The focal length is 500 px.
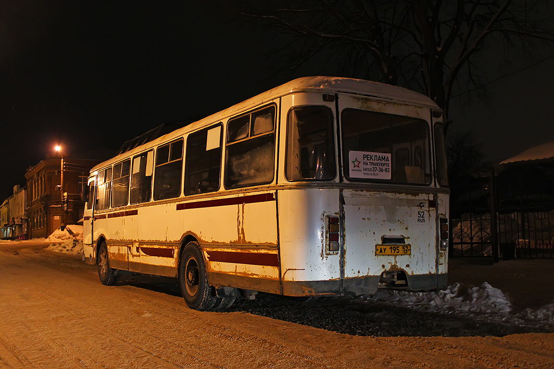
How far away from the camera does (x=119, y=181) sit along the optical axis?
37.9 feet

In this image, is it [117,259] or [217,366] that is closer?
[217,366]

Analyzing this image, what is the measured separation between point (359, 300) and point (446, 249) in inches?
87.8

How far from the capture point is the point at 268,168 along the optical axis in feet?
20.7

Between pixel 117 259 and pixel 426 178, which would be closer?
pixel 426 178

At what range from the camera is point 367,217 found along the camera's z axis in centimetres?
618

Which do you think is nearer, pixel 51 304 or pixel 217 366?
pixel 217 366

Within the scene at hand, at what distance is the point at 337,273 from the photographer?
592cm

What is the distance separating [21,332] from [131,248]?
4.06m

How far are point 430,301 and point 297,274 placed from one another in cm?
326

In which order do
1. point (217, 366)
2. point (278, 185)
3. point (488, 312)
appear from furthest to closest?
point (488, 312), point (278, 185), point (217, 366)

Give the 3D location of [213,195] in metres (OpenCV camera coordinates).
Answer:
(-0.94, 0.17, 7.43)

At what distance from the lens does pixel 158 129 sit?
1092 centimetres

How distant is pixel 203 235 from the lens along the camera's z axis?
764 cm

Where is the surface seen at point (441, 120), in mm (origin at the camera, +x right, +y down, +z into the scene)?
(2377, -922, 7207)

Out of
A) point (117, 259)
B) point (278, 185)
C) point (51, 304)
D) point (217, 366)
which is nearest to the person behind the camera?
point (217, 366)

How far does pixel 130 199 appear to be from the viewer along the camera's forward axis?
10719mm

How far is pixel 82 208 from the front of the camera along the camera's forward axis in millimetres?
65375

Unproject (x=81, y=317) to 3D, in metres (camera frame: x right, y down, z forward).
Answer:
(-2.89, 1.97, 7.39)

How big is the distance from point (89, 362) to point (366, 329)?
3254 millimetres

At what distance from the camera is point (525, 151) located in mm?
16250

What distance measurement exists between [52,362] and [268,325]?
2.64m

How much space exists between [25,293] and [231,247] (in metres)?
5.75
